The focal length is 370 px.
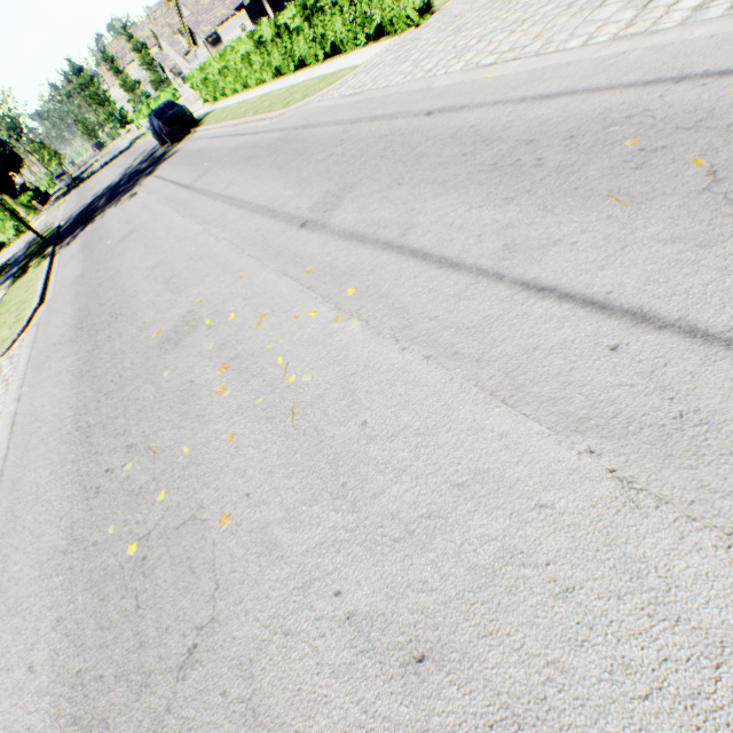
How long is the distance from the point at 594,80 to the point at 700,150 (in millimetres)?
1991

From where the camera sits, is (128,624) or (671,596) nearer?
(671,596)

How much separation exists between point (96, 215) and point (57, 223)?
830 centimetres

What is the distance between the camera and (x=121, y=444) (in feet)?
12.8

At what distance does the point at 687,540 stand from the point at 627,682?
1.96 ft

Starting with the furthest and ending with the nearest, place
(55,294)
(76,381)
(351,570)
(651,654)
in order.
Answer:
(55,294)
(76,381)
(351,570)
(651,654)

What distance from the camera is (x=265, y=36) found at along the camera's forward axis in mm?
14867

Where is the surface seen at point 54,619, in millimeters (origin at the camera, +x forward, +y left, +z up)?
(2818, 2400, -1942)

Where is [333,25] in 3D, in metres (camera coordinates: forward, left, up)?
(11.63, 1.04, 10.81)

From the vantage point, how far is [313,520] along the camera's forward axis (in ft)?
7.64

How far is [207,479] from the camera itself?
9.80 feet

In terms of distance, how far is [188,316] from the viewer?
518cm

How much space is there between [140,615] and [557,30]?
328 inches

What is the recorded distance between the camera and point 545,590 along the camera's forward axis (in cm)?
161

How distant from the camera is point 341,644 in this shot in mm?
1836

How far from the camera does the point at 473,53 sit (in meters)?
6.37

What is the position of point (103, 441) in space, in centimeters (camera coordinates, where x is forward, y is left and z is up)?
(412, 295, -84)

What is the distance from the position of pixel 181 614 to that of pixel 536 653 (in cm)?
210

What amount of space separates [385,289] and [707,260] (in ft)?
7.43

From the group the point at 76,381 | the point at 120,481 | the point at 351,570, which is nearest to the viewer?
the point at 351,570

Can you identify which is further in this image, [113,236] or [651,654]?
[113,236]

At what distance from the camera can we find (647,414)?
1.85m

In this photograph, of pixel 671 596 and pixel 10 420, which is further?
pixel 10 420
